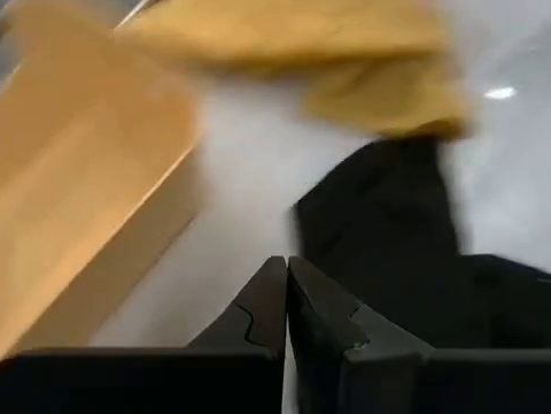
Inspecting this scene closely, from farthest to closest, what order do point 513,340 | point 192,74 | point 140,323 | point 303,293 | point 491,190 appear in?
point 192,74 > point 491,190 > point 140,323 > point 513,340 > point 303,293

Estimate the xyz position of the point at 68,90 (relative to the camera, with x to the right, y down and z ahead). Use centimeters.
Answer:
(-18.0, -10.1, 31.3)

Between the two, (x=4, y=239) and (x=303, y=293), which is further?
(x=4, y=239)

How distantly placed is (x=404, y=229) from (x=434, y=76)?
14.0cm

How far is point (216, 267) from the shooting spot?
30.9 cm

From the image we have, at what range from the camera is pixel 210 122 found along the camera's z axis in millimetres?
352

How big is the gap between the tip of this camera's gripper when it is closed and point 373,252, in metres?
0.190

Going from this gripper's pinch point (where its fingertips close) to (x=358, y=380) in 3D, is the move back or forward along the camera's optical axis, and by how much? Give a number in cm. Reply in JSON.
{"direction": "back", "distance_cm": 5.6}

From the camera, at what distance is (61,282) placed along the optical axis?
304 millimetres

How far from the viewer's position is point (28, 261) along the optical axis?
0.309 metres

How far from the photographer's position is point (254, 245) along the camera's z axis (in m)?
0.314

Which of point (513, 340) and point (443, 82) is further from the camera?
point (443, 82)

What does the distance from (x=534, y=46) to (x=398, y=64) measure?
0.468 ft

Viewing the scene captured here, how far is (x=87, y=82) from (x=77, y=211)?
11.3cm

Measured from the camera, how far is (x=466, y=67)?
14.39 inches

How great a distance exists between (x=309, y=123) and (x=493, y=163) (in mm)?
164

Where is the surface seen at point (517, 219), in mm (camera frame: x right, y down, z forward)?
(200, 10, 318)

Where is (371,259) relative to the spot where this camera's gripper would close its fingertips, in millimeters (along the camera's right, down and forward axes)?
(67, 19, 173)

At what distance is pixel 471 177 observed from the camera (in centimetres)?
33.0

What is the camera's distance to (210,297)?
0.988 ft

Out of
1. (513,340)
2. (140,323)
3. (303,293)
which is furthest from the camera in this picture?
(140,323)

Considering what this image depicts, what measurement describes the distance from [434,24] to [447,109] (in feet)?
0.244

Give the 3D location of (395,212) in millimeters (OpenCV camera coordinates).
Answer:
(95, 4, 301)

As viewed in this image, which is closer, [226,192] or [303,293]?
[303,293]

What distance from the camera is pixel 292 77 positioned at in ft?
1.195

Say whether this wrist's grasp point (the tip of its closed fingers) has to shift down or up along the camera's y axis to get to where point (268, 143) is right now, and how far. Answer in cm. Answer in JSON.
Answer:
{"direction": "up", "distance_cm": 7.9}
